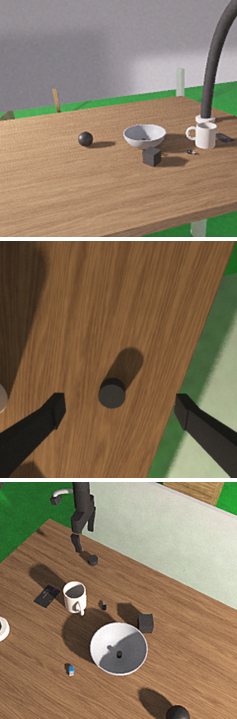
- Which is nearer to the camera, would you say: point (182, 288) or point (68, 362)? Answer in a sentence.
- That would be point (182, 288).
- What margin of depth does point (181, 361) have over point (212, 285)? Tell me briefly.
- 3.2 centimeters, approximately.
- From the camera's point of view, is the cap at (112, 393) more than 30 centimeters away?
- no
